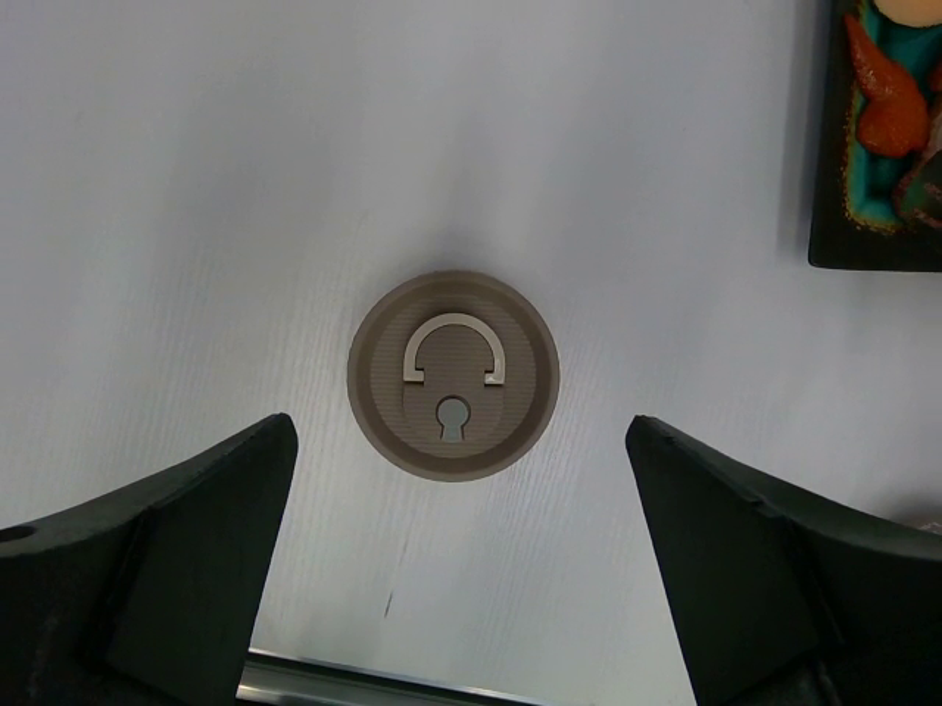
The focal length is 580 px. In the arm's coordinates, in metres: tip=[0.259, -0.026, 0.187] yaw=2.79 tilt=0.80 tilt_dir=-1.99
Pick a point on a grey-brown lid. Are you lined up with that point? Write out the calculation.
Grey-brown lid: pixel (452, 368)
Going straight down, the gripper lands at: (448, 374)
Error right in the image ~ 0.003 m
Error up in the image ~ 0.003 m
Image right, in the arm's axes = (cos(yaw), sin(yaw)) = (cos(2.79), sin(2.79)) = (-0.939, 0.344)
Image up, in the arm's axes = (-sin(yaw), cos(yaw)) = (-0.344, -0.939)
Move = error right * image right + error up * image up = 0.003 * (-0.939, 0.344) + 0.003 * (-0.344, -0.939) = (-0.004, -0.002) m
New position = tip + move = (0.259, -0.026) + (-0.004, -0.002) = (0.255, -0.028) m
Distance to move = sqrt((-0.004)**2 + (-0.002)**2) = 0.004 m
Lined up (within 0.02 m)? 0.004 < 0.02, so yes
